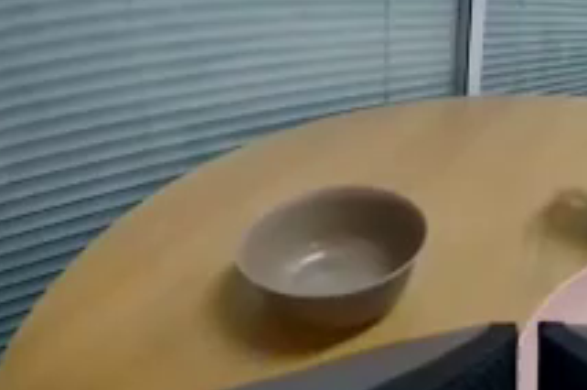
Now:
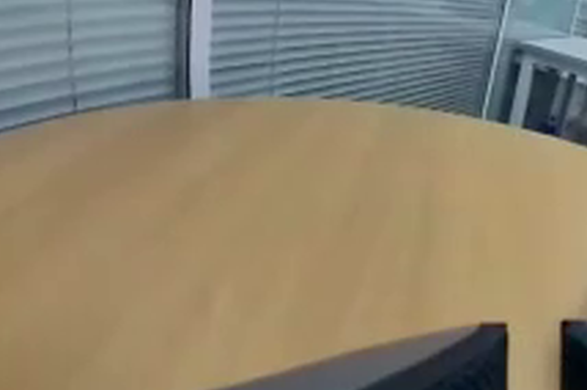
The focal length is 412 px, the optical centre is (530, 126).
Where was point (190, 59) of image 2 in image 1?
[469, 66]
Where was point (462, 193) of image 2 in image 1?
out of view
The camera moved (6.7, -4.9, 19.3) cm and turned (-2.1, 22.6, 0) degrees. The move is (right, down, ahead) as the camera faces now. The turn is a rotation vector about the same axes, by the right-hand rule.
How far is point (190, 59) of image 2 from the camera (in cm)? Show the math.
Same point in image 1: (469, 66)
Lens distortion: too large to triangulate
Depth by eye ≈ 48.7 cm
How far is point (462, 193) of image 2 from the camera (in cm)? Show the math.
Same point in image 1: out of view, so can't triangulate
Depth by eye ≈ 41.1 cm
